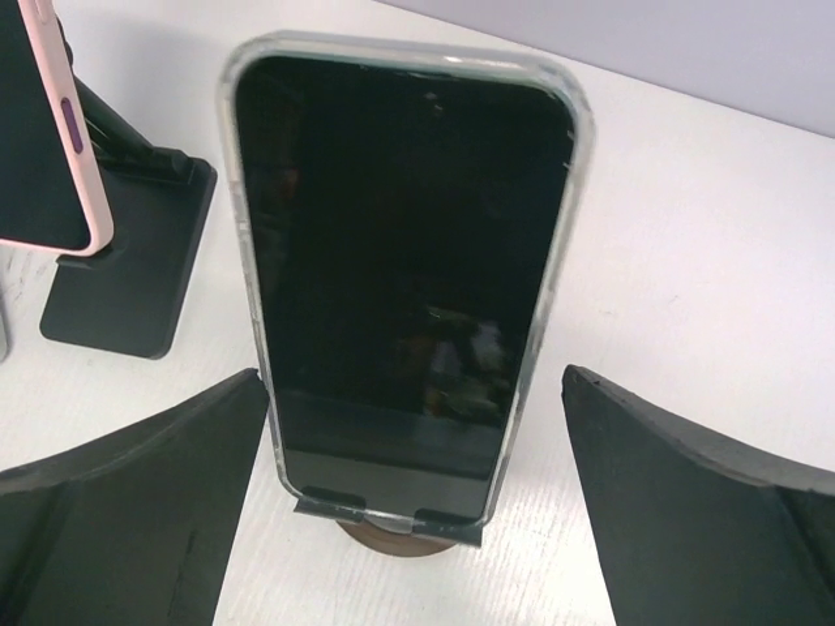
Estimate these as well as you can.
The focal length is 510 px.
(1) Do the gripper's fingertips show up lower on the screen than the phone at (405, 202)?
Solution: Yes.
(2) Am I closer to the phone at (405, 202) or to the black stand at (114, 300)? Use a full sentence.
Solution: When the phone at (405, 202) and the black stand at (114, 300) are compared by distance to the fingertips, the closer is the phone.
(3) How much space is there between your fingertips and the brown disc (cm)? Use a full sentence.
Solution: The distance separating the brown disc from the fingertips is 13.2 centimetres.
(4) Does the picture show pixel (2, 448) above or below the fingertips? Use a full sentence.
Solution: Pixel (2, 448) appears below the fingertips in the picture.
